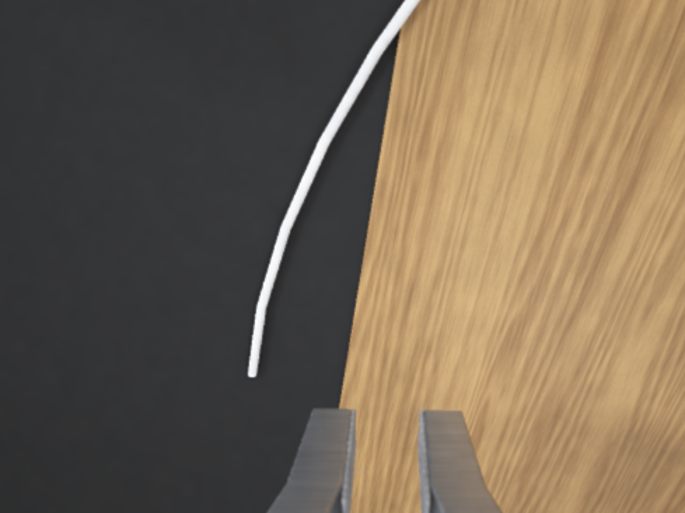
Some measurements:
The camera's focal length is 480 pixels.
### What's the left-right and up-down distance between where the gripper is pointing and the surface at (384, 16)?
Left 2 millimeters, up 92 millimeters

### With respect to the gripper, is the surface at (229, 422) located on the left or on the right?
Left

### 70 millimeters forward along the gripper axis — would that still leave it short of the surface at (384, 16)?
Yes

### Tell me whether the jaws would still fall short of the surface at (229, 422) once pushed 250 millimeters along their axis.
No

